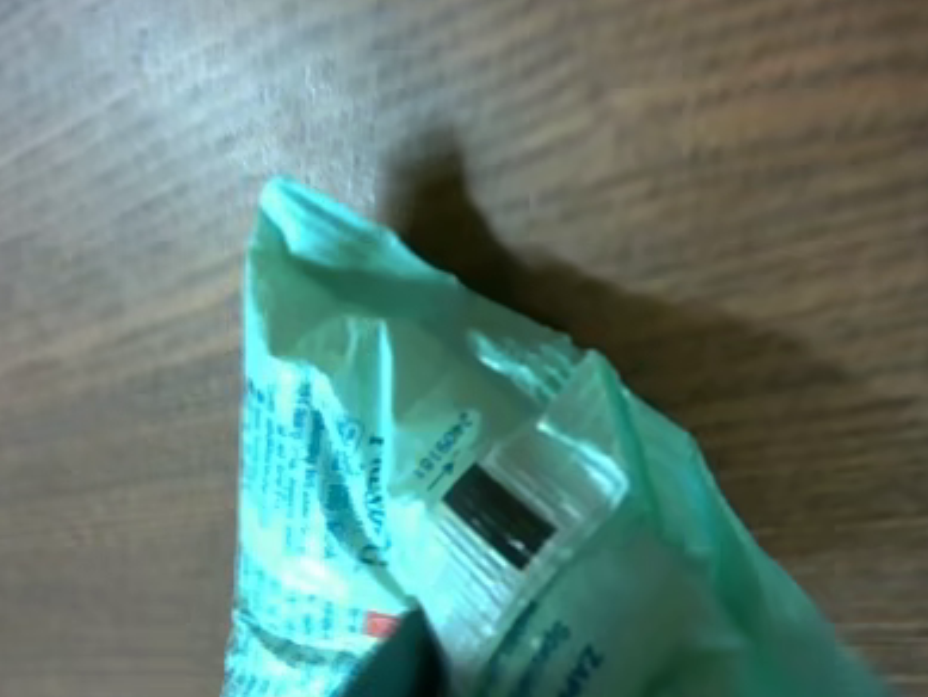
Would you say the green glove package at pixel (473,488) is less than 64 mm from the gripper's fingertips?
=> Yes
